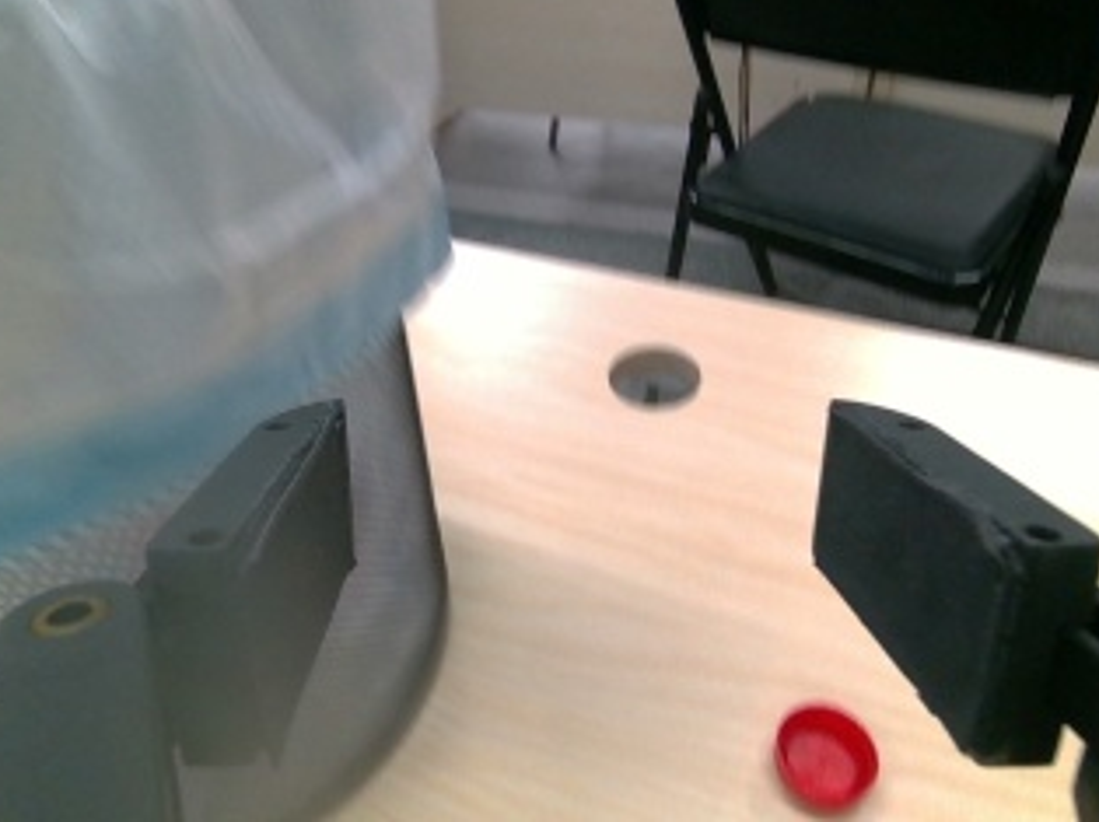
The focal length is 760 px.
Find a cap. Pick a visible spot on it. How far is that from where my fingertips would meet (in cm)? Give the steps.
Where the fingertips would meet: at (580, 445), depth ≈ 11.2 cm
Cap: at (827, 757), depth ≈ 26.3 cm
Forward = object depth - fingertip depth = 26.3 - 11.2 = 15.1 cm
Right of the fingertips ≈ 9.8 cm
Down from the fingertips ≈ 11.7 cm
Total distance = sqrt(forward^2 + right^2 + down^2) = sqrt(15.1^2 + 9.8^2 + 11.7^2) = 21.5 cm
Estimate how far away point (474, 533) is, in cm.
35.2
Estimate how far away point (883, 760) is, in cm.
26.2
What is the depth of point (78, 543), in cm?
15.0
